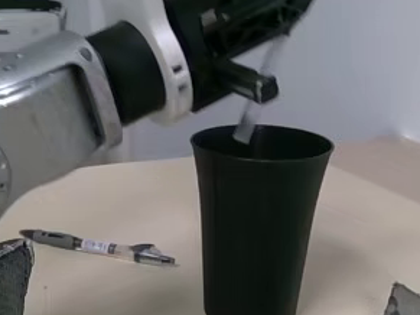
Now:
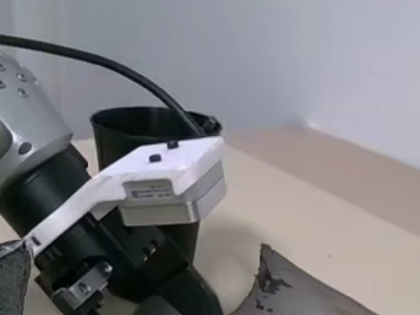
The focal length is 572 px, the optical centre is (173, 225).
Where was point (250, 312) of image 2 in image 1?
out of view
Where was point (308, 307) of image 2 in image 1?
out of view
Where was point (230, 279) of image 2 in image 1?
out of view
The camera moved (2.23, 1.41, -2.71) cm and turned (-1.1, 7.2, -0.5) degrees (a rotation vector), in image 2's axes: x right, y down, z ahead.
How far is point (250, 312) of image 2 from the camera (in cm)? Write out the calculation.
In image 1: out of view, so can't triangulate
Estimated depth ≈ 35.8 cm
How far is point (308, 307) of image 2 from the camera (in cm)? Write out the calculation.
In image 1: out of view, so can't triangulate
Estimated depth ≈ 36.3 cm
